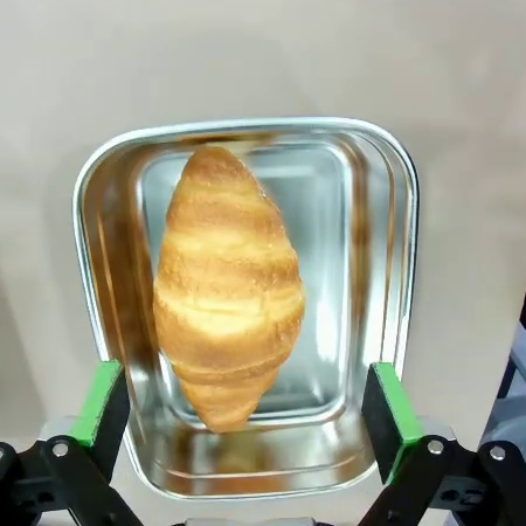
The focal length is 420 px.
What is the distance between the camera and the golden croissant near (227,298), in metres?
0.165 m
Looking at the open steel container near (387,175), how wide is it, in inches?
5.1 in
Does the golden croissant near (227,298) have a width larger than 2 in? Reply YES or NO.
YES
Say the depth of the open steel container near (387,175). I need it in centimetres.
16.1 cm
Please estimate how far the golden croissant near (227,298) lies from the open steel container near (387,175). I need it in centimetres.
8.0 cm
